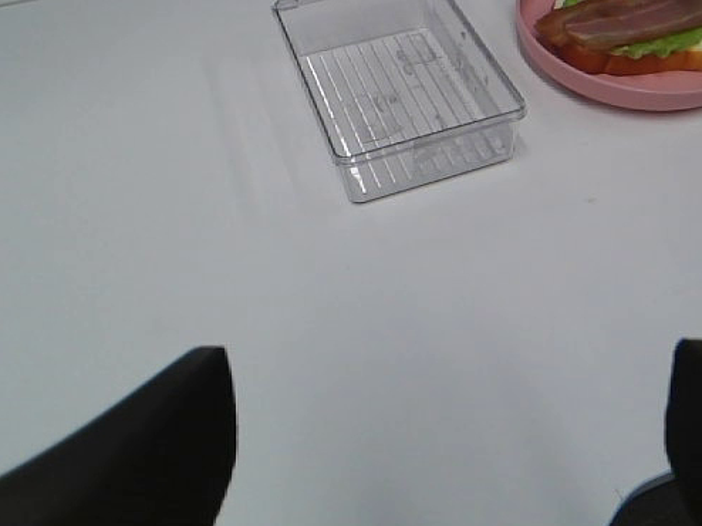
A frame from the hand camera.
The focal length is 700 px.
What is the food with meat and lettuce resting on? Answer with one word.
Plate
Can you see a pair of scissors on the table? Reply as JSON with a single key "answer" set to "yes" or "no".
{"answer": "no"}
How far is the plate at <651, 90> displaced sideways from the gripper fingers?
15.2 cm to the right to line up with the plate at <651, 90>.
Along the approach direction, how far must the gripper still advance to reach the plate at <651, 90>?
The plate at <651, 90>: 40.3 cm.
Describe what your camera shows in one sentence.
A white tabletop holds a clear plastic tray with a slatted bottom and, at the upper right, a pink plate of food with meat and lettuce, while black gripper fingers and part of a dark object show near the bottom.
